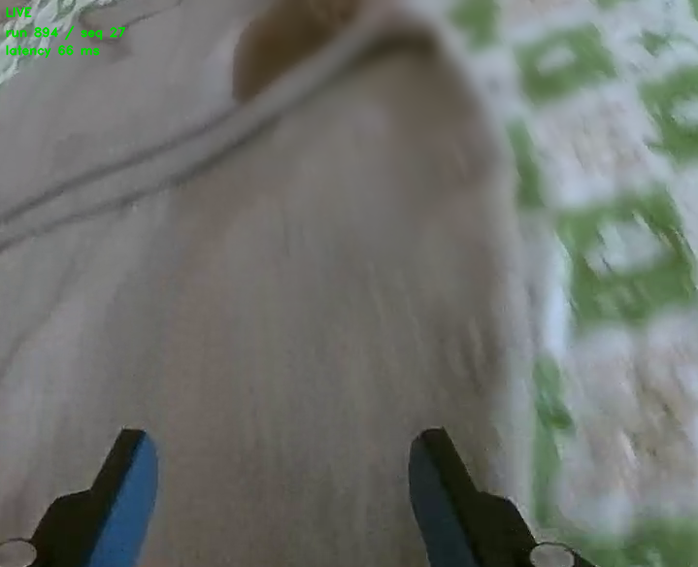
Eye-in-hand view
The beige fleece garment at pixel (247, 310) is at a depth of twenty-two centimetres.
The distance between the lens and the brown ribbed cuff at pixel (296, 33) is twenty-nine centimetres.
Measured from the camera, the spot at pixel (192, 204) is twenty-eight centimetres away.
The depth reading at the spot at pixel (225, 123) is thirty centimetres.
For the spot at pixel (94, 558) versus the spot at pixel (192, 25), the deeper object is the spot at pixel (192, 25).
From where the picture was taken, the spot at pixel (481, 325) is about seventeen centimetres away.
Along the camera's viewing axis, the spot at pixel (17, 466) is twenty-four centimetres out.
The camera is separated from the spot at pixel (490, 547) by eight centimetres.
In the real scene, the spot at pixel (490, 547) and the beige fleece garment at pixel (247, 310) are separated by fifteen centimetres, point to point.
